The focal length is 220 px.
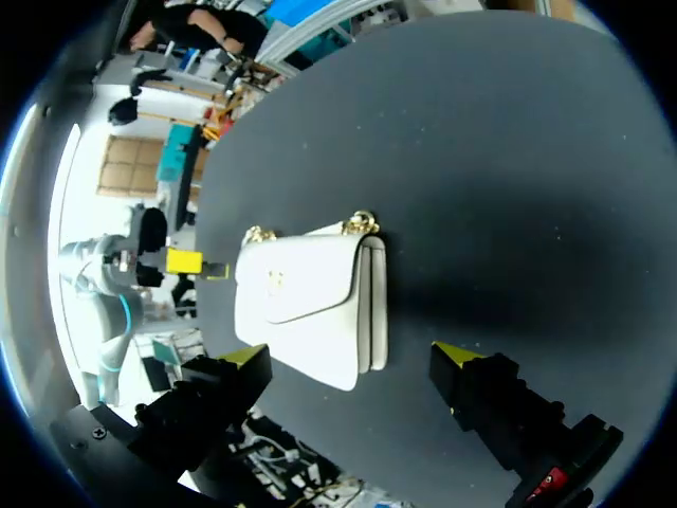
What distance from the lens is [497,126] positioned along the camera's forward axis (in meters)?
0.138

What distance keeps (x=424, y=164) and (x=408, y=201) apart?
0.127ft

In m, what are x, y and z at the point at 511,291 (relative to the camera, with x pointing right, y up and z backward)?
(0.123, -0.022, -0.139)

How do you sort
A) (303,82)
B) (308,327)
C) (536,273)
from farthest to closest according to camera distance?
1. (303,82)
2. (308,327)
3. (536,273)

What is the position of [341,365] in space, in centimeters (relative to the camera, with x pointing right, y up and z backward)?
(-0.8, -8.4, -16.9)

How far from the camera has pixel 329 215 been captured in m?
0.249

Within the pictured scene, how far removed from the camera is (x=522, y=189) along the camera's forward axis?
13.2 cm

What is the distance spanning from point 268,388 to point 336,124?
1.438 ft

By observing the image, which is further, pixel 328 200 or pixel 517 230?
pixel 328 200

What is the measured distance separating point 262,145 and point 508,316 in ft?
1.458

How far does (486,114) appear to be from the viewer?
143 mm

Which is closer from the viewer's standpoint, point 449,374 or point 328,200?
point 449,374

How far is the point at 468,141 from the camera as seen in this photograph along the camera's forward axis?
157 mm

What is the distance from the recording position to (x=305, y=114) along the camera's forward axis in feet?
0.941

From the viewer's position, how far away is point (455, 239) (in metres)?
0.168

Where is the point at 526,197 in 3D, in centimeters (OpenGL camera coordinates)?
(13.7, 5.1, -13.0)

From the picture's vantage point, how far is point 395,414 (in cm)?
19.5

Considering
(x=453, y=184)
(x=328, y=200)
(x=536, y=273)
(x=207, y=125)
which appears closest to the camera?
(x=536, y=273)

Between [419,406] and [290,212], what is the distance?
0.925 ft

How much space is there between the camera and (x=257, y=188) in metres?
0.354

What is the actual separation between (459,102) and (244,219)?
380 millimetres

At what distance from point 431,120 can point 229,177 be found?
0.460 m

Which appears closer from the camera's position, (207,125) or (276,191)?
(276,191)
